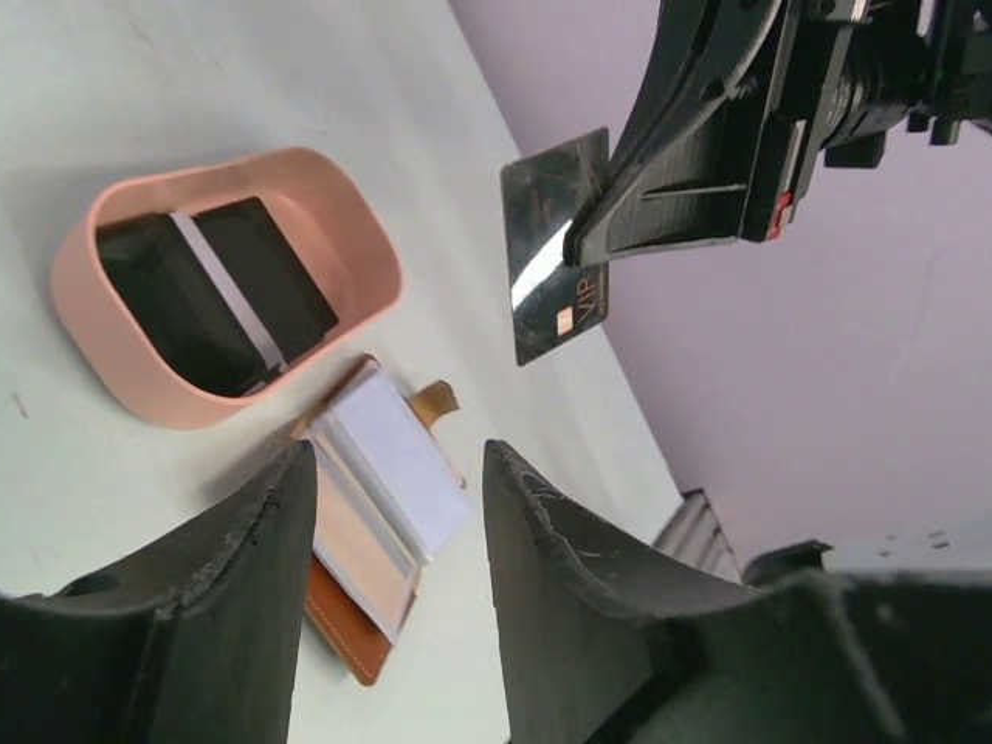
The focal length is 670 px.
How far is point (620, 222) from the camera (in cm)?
26.4
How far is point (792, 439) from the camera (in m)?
0.718
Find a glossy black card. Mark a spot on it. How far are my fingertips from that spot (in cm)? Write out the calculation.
Where the fingertips would meet: at (397, 454), depth ≈ 14.9 cm
Glossy black card: at (549, 182), depth ≈ 24.5 cm
Forward = object depth − fingertip depth = 24.5 − 14.9 = 9.6 cm
Right of the fingertips ≈ 5.5 cm
Down from the fingertips ≈ -8.9 cm
Distance = √(forward² + right² + down²) = √(9.6² + 5.5² + (-8.9)²) = 14.2 cm
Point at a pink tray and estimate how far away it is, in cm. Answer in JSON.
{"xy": [316, 205], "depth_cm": 39.3}
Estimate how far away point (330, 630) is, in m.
0.283
